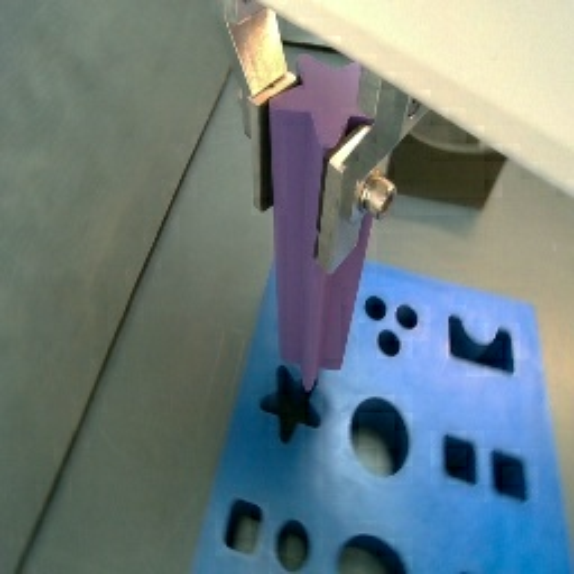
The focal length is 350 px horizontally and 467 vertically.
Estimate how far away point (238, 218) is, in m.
0.41
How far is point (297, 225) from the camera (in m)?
0.15
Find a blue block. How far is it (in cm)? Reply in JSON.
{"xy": [471, 483], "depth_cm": 24.3}
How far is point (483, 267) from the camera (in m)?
0.38
